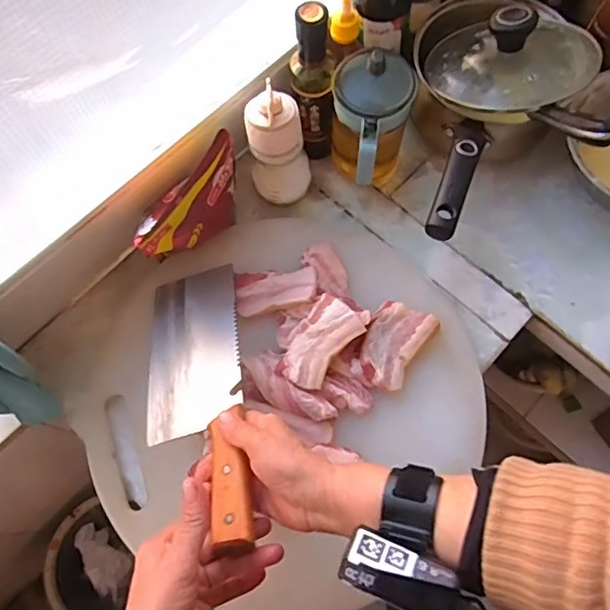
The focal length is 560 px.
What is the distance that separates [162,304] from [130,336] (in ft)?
0.209

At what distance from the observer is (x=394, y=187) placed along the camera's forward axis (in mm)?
709

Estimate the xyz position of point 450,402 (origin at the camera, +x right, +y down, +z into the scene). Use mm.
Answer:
(152, 101, 590)

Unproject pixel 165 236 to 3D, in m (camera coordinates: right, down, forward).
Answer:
(-0.143, -0.070, 0.565)

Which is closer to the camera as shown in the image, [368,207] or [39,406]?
[39,406]

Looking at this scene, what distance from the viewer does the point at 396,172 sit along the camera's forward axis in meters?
0.706

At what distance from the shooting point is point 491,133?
2.159 ft

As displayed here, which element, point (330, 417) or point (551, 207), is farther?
point (551, 207)

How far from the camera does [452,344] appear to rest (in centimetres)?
61.0

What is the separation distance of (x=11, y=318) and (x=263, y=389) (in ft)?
1.099

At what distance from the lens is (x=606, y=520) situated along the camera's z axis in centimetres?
31.0

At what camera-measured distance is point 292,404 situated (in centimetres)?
56.5

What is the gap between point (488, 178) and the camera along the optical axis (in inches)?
27.97

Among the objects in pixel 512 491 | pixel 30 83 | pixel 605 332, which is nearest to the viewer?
pixel 512 491

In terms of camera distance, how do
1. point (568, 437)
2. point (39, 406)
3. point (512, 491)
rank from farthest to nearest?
point (568, 437) → point (39, 406) → point (512, 491)

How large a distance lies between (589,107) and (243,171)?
43.3 cm

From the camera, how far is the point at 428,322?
1.953 ft

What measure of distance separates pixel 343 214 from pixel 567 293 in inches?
11.03

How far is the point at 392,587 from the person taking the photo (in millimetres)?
338

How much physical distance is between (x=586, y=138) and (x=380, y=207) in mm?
238

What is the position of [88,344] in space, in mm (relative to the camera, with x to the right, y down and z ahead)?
(-251, 46, 642)

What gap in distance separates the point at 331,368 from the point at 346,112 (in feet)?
0.907

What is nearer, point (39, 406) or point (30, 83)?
point (30, 83)
